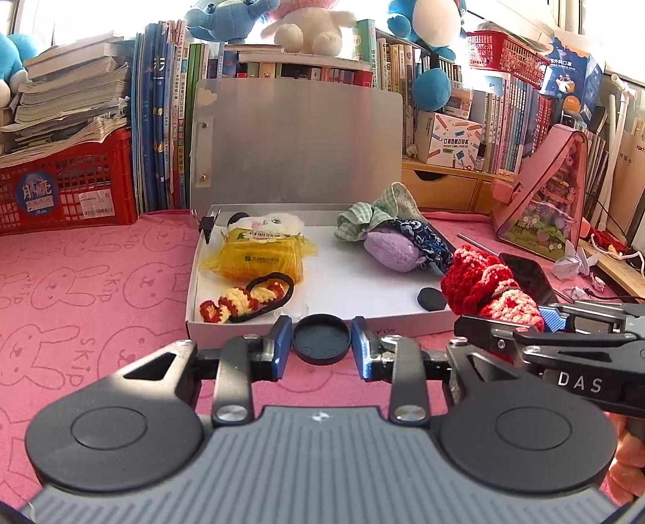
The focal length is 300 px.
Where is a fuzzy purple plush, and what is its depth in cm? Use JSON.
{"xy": [388, 246], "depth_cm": 32.6}
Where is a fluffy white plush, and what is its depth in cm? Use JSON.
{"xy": [310, 30], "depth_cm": 39.8}
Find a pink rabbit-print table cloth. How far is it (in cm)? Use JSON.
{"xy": [90, 301], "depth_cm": 24.2}
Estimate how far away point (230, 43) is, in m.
0.382
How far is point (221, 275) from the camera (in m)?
0.290
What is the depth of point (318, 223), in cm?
43.0
